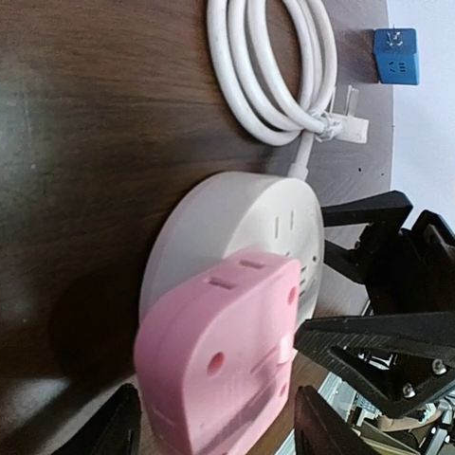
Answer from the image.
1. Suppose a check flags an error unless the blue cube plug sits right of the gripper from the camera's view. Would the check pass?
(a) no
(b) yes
b
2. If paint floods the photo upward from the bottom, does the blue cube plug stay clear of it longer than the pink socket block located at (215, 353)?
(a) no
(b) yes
b
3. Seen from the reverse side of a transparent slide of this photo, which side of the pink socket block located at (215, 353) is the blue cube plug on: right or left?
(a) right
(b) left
b
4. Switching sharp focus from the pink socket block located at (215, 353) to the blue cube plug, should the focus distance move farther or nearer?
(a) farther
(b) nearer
a
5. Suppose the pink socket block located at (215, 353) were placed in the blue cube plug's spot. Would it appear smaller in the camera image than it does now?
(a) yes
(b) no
a
